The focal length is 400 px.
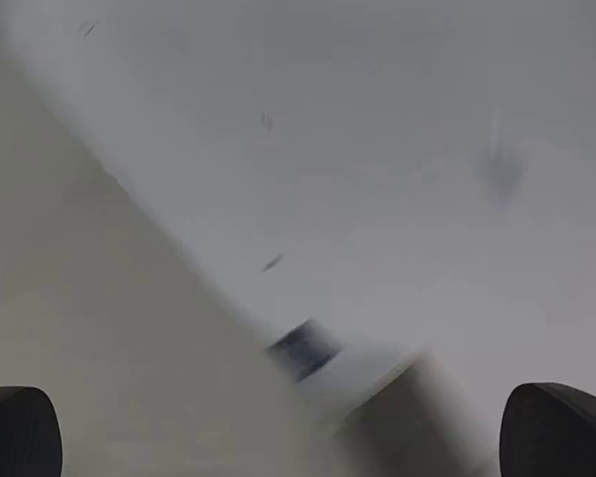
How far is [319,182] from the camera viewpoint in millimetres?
1233

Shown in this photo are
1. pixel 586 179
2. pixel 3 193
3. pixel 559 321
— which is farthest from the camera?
pixel 559 321

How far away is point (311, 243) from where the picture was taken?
4.171 ft

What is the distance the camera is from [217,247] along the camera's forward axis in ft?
4.024

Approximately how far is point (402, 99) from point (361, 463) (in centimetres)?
111.3

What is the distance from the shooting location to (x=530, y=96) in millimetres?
1271

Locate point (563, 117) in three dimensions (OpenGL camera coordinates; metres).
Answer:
(1.057, 0.449, -1.310)

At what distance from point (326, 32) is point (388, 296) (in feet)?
2.938

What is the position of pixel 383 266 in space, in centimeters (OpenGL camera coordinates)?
(28.6, -9.6, -132.5)

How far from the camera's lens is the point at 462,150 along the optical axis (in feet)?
4.200

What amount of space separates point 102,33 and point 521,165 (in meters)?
1.526

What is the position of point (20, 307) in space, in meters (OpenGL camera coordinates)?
(-0.351, -0.097, -0.428)

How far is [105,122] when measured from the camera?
1.094 meters

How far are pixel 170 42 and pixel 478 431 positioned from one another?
6.432ft

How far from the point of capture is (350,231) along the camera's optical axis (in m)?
1.282

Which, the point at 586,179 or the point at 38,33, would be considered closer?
the point at 38,33

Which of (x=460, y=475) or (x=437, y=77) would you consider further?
(x=437, y=77)

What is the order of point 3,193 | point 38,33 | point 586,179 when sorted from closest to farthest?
point 3,193
point 38,33
point 586,179

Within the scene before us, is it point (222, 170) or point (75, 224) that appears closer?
point (75, 224)

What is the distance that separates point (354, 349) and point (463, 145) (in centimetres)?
79.9

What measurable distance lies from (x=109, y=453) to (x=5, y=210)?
1.262 feet

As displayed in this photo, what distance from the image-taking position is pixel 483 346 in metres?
1.464

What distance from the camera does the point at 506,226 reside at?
4.493 feet
